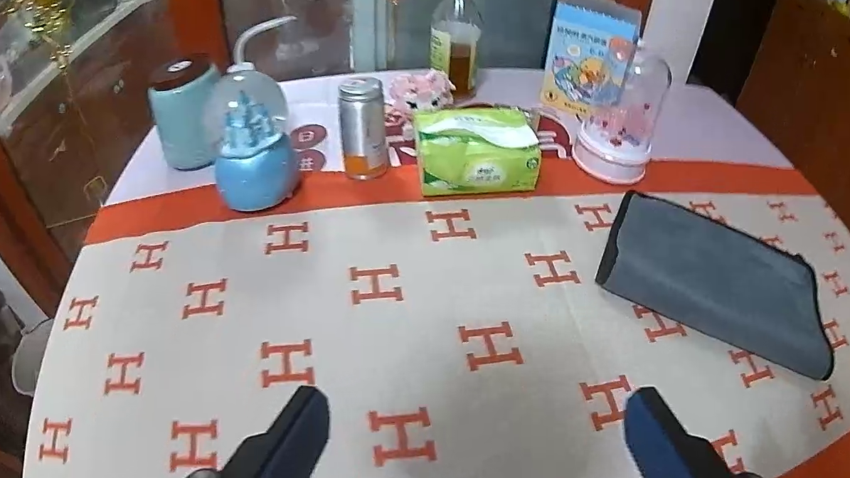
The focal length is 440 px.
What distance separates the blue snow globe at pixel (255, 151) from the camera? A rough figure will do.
40 centimetres
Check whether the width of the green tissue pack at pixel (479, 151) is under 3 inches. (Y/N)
N
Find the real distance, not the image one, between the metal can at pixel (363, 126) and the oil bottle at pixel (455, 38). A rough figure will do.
22 centimetres
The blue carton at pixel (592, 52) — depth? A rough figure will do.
57 centimetres
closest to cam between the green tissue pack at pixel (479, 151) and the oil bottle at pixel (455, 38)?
the green tissue pack
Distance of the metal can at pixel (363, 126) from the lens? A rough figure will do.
45 centimetres
